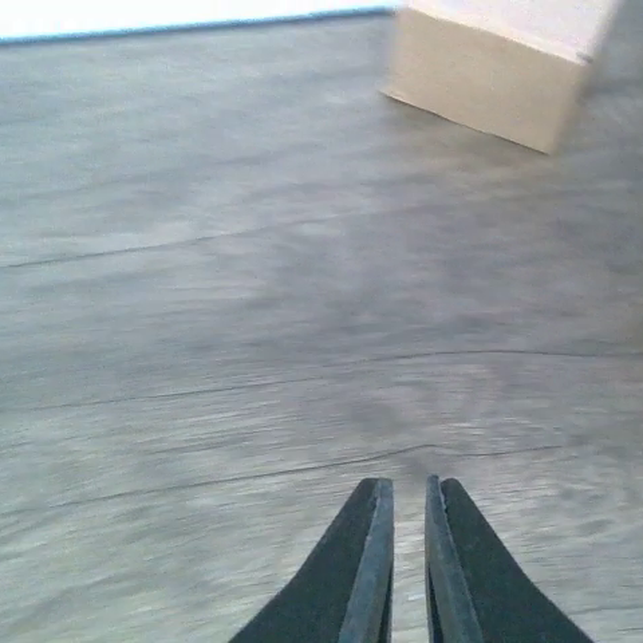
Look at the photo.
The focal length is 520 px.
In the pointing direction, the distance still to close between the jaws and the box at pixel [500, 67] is 8.7 in.
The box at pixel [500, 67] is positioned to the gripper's right.
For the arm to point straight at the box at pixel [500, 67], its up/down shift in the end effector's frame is 3.0 in up.
